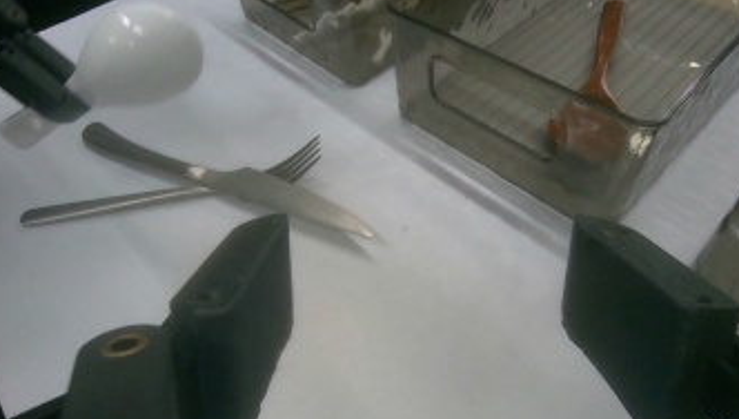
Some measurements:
Operator: Who is nearer to the camera, the spoon located at (134, 52) or the spot at (455, 103)?
Robot: The spoon located at (134, 52), it seems.
Operator: How far does the spot at (94, 241) lie from the point of view of this shot, in meters?
Robot: Looks like 0.283 meters.
Operator: depth from camera for the spot at (61, 114)
Give it in meters.
Robot: Somewhere near 0.239 meters.
Operator: how far is it the spoon located at (134, 52) to the spot at (94, 241)
Give it in meters.
Robot: My estimate is 0.112 meters.
